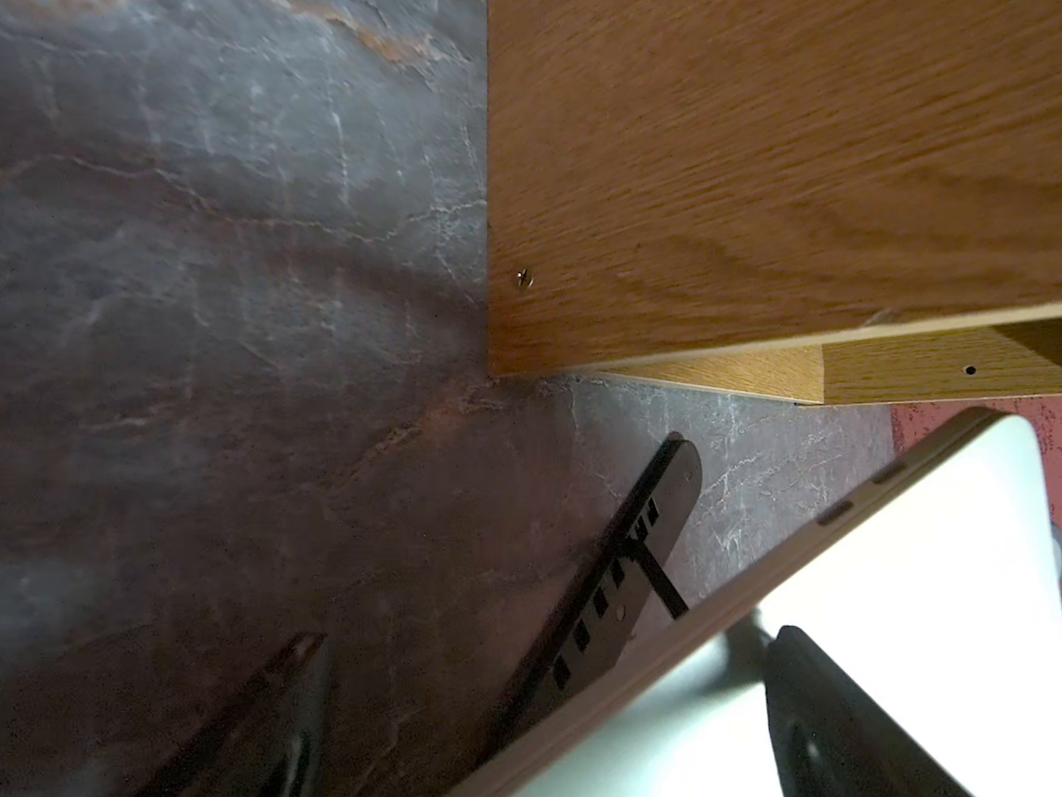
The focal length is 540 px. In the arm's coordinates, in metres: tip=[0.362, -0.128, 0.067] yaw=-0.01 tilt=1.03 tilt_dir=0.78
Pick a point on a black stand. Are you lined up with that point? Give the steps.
Black stand: pixel (615, 580)
Where the gripper would land if lowered straight down: (548, 653)
Offset right in the picture ≈ 0.102 m
Offset up in the picture ≈ -0.011 m (measured parallel to the ground, though from here the point appears above the landing spot)
Picture right, in the arm's axes = (cos(yaw), sin(yaw)) = (cos(-0.01), sin(-0.01)) = (1.000, -0.010)
Picture up, in the arm's axes = (-sin(yaw), cos(yaw)) = (0.010, 1.000)
Move = offset right × picture right + offset up × picture up = 0.102 × (1.000, -0.010) + (-0.011) × (0.010, 1.000) = (0.102, -0.012) m
New position = tip + move = (0.362, -0.128) + (0.102, -0.012) = (0.464, -0.140) m
Distance to move = √(0.102² + (-0.012)²) = 0.103 m
Lined up (within 0.02 m)? 0.103 ≥ 0.02, so no
